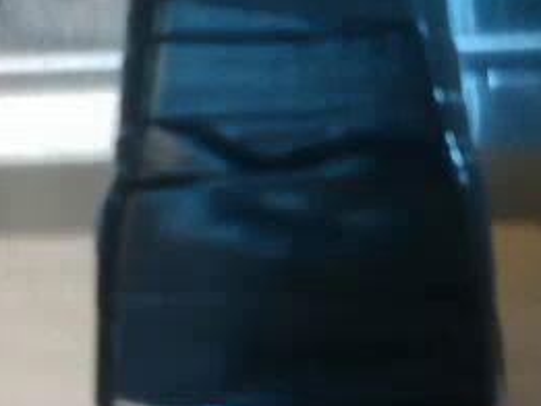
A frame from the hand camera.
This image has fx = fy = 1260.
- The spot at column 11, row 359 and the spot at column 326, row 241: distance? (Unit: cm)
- 17.6 cm.
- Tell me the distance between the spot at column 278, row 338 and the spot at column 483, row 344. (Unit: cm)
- 1.4 cm.
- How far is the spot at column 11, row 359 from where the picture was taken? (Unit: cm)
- 25.0 cm.
